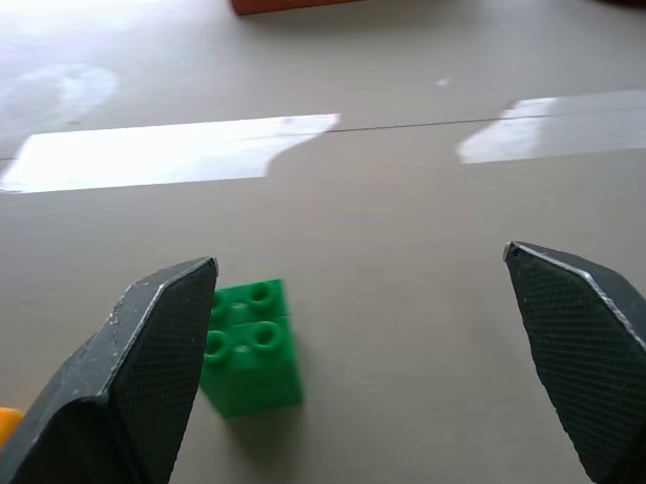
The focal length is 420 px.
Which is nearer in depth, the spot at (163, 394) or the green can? not found
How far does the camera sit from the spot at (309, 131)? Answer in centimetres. 26.4 cm
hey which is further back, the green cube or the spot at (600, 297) the green cube
